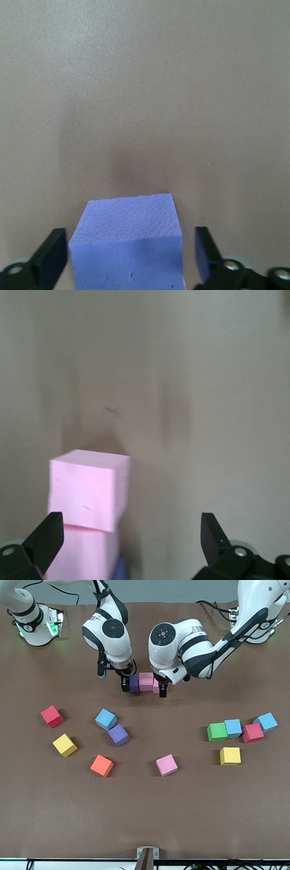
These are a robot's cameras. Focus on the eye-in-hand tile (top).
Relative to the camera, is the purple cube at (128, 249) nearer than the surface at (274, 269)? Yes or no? no
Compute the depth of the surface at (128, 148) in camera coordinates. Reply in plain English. In camera coordinates, the surface at (128, 148) has a depth of 7.1 inches.
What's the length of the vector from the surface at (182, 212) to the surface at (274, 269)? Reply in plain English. The distance of the surface at (182, 212) from the surface at (274, 269) is about 3.4 inches.
